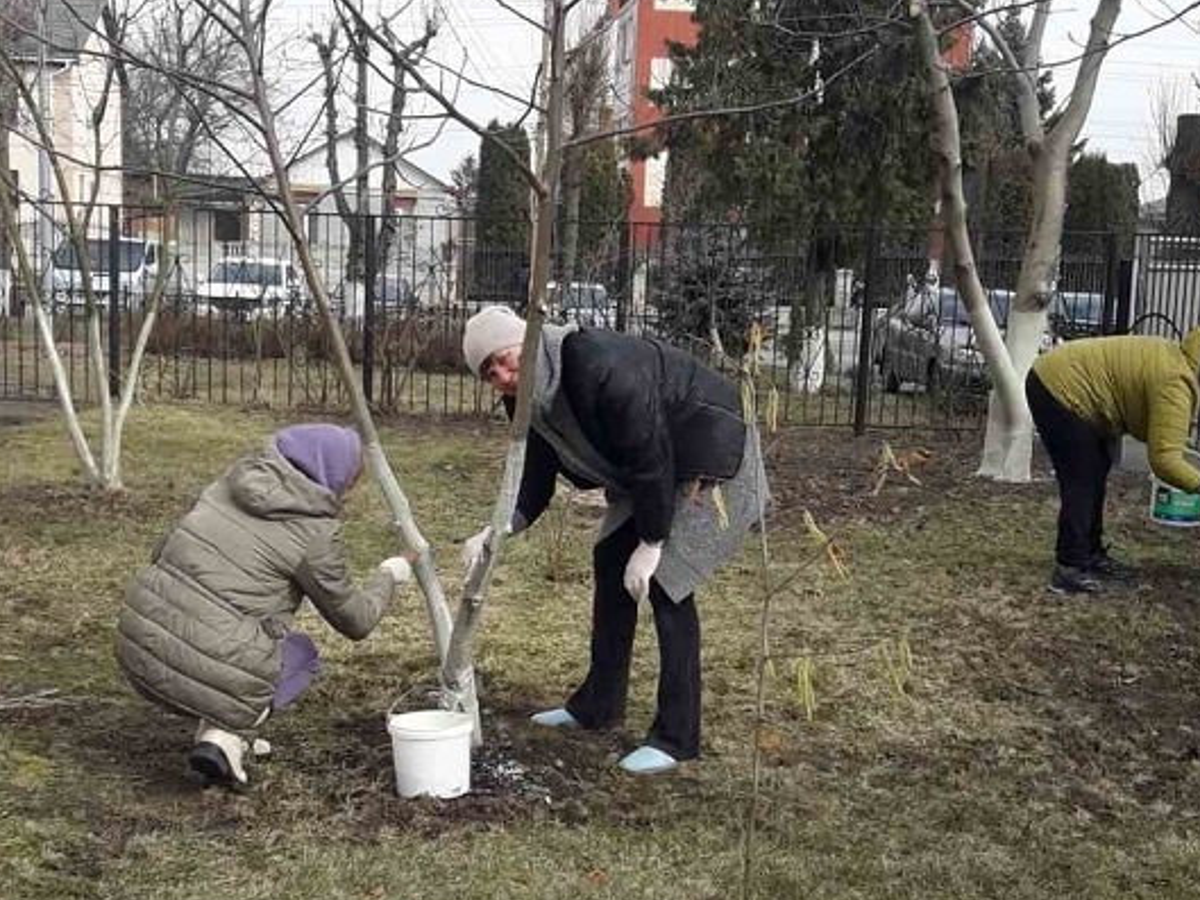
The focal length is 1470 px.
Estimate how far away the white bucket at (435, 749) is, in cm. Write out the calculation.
Edges: (431, 708), (431, 800)
Actual size ≈ 23.1 cm
Size in pixels = 800 - 708 = 92 px
Distance = focal length · actual size / size in pixels = 1470 · 23.1 / 92 = 369.1 cm
